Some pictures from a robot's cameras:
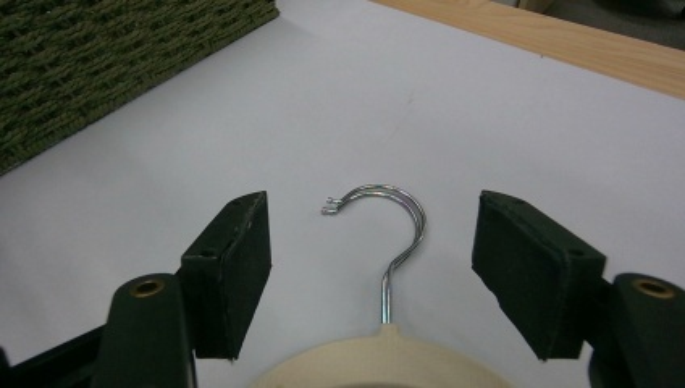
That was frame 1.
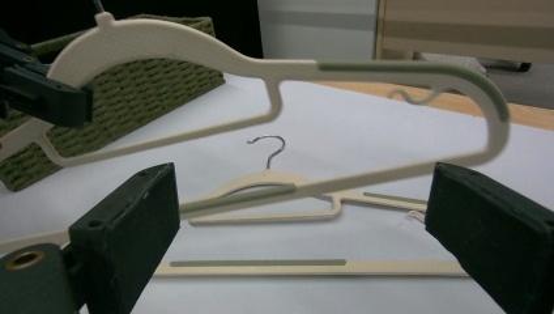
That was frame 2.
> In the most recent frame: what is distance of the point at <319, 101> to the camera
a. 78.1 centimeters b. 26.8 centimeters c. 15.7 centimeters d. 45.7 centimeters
d. 45.7 centimeters
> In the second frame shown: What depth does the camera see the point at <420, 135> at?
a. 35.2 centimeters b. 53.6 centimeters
a. 35.2 centimeters
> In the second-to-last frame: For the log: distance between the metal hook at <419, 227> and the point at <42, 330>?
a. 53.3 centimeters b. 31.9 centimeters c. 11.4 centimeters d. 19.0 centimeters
d. 19.0 centimeters
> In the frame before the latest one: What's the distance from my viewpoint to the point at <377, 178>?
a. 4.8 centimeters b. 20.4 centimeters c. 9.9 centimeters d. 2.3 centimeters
b. 20.4 centimeters
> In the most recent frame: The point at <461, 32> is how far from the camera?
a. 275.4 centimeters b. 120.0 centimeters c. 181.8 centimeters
b. 120.0 centimeters
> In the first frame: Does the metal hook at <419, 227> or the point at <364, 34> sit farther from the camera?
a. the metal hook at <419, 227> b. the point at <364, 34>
b. the point at <364, 34>
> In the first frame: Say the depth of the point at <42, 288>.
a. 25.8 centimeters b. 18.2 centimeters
b. 18.2 centimeters
